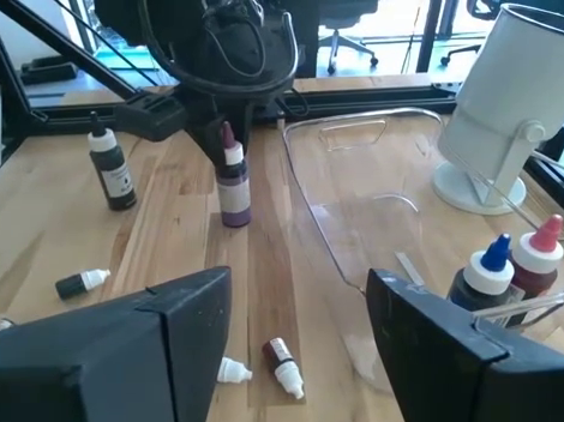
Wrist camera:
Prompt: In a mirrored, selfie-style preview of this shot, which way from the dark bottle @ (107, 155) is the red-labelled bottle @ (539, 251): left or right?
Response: left

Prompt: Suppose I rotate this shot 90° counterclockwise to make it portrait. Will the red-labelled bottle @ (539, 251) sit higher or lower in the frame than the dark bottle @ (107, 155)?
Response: higher

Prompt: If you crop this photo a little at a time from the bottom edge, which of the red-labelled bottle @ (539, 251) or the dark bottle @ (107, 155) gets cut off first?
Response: the red-labelled bottle

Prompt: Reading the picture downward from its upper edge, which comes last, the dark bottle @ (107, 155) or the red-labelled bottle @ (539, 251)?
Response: the red-labelled bottle

